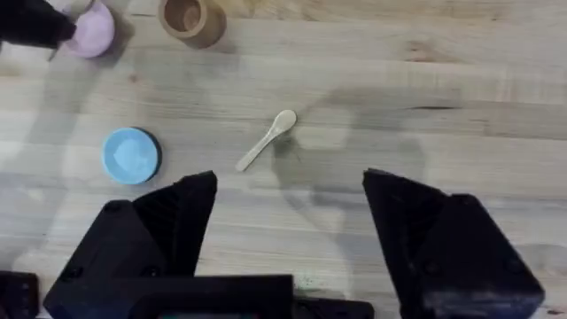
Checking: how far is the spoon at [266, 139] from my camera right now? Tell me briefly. The spoon at [266, 139] lies at roughly 439 millimeters from the camera.
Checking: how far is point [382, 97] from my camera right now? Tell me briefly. Point [382, 97] lies at roughly 427 millimeters from the camera.
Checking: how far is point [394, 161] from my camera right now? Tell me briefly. Point [394, 161] lies at roughly 435 millimeters from the camera.
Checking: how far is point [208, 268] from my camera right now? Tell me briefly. Point [208, 268] lies at roughly 467 millimeters from the camera.
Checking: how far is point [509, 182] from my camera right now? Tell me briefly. Point [509, 182] lies at roughly 430 millimeters from the camera.
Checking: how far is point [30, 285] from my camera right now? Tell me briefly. Point [30, 285] lies at roughly 474 millimeters from the camera.
